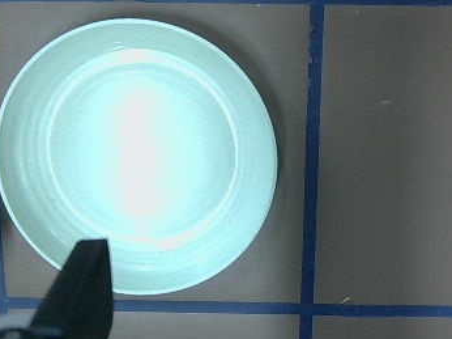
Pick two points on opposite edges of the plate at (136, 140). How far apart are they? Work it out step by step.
Physical span ≈ 19.7 cm
Opposite edges: (4, 100), (268, 209)
Apparent span = √((268 - 4)² + (209 - 100)²) = 286 px
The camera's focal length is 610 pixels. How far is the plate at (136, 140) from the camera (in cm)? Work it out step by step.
Depth = focal length × physical span / apparent span = 610 × 19.7 / 286 = 42.0 cm
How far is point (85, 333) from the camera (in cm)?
12.2
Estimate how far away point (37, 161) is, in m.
0.439
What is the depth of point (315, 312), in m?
0.475
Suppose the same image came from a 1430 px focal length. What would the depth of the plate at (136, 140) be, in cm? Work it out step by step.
Depth = focal length × physical span / apparent span = 1430 × 19.7 / 286 = 98.5 cm
